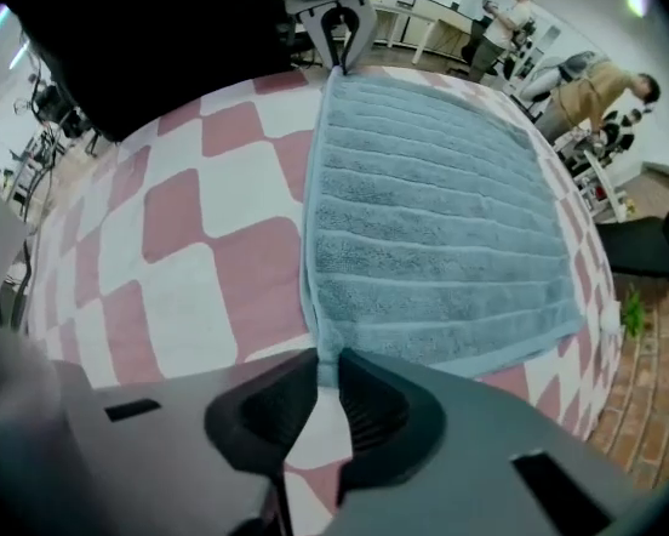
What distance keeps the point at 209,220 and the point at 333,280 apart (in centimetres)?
10.6

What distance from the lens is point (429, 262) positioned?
124 millimetres

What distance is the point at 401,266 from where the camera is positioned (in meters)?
0.122

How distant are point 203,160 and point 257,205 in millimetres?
86

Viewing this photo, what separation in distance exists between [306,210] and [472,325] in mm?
151

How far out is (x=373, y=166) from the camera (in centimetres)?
14.2

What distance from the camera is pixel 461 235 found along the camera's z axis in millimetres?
131

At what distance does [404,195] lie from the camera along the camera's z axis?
0.136 m

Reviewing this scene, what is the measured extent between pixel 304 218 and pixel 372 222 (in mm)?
49

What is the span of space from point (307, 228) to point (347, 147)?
3.50 inches

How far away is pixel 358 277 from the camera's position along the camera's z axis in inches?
4.67

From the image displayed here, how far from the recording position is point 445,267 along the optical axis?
124 millimetres

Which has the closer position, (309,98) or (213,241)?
(213,241)

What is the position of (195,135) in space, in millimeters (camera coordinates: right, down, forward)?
(-152, -144, 142)

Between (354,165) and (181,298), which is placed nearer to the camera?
(181,298)

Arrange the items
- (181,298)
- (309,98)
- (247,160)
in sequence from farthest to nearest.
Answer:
(309,98) > (247,160) > (181,298)

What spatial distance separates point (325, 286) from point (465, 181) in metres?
0.170

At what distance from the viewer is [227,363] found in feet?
0.331

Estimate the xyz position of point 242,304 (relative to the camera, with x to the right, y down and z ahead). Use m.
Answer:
(-0.059, 0.024, 0.110)

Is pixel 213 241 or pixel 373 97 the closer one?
pixel 213 241

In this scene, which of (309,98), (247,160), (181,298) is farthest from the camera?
(309,98)

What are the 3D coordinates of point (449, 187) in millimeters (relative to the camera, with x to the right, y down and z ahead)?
(106, -73, 143)

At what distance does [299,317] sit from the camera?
111mm
